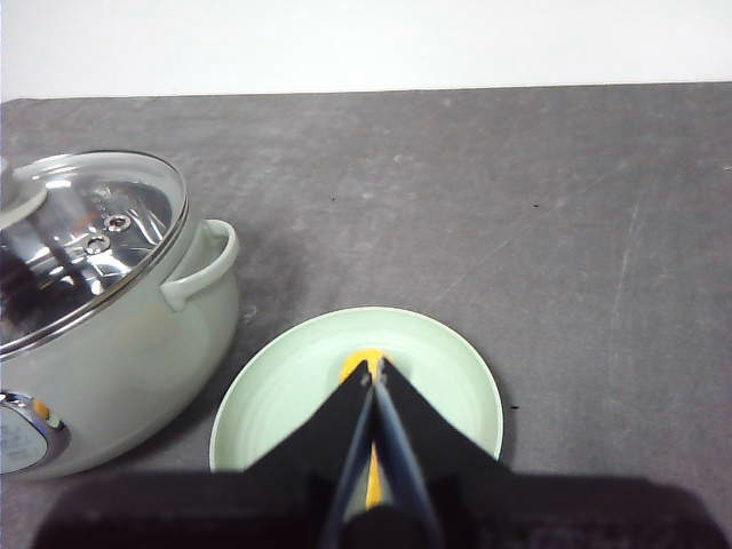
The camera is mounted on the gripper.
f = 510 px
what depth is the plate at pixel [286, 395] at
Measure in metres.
0.399 metres.
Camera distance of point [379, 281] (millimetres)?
487 millimetres.
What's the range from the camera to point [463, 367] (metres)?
0.383 metres.
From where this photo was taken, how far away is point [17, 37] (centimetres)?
88.9 centimetres.
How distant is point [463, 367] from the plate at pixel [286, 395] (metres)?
0.137 metres.
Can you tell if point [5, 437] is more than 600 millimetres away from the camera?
No.
